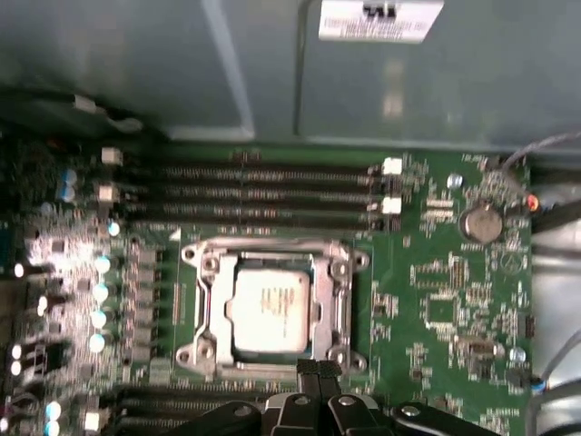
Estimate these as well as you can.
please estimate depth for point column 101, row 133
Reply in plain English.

Point column 101, row 133 lies at roughly 19.8 centimeters from the camera.

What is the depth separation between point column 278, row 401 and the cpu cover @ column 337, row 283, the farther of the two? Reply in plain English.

Seen from the camera, the cpu cover @ column 337, row 283 lies further off than point column 278, row 401 by about 8.5 centimeters.

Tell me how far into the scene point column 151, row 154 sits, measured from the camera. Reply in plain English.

Relative to the camera, point column 151, row 154 sits at a depth of 20.2 centimeters.

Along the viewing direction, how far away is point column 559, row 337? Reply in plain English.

In camera coordinates, point column 559, row 337 has a depth of 21.0 centimeters.

